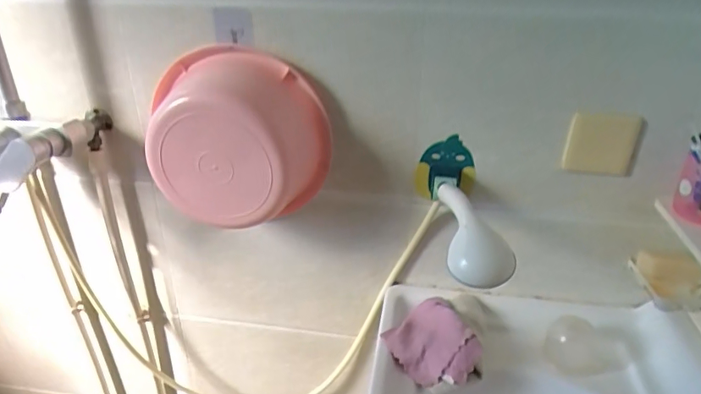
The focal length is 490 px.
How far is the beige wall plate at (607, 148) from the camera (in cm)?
69.8
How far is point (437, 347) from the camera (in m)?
0.711
